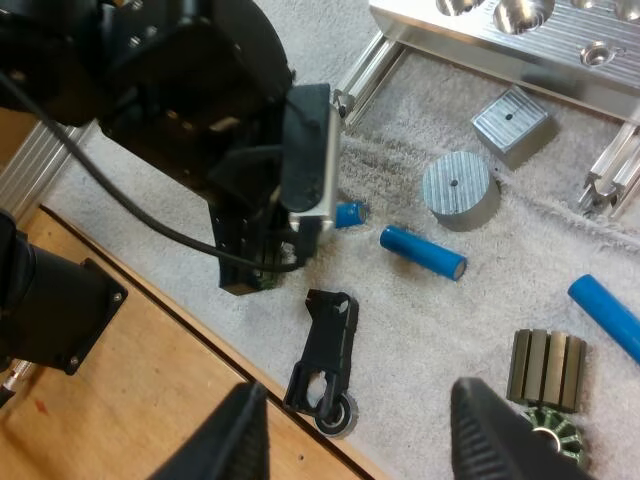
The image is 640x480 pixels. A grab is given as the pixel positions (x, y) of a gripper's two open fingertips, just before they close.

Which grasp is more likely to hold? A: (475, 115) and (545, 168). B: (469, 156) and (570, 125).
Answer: A

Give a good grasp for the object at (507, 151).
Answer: [[465, 115], [548, 177]]

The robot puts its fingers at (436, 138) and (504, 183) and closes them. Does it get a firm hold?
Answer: No

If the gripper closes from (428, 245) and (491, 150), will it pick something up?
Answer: No

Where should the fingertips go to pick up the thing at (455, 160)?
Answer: [[419, 206], [512, 186]]

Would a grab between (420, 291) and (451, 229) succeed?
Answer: No

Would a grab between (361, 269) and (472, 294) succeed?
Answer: No

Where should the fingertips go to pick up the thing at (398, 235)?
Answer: [[372, 242], [481, 269]]

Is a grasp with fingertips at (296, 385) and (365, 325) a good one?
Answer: No

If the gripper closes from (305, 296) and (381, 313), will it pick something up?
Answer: No

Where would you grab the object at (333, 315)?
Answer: [[293, 360], [363, 363]]

